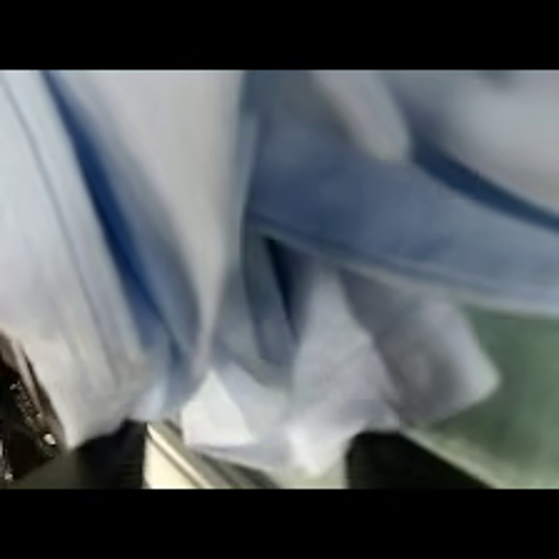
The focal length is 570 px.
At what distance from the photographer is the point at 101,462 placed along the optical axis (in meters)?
0.147

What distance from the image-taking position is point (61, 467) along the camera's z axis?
14.1 cm
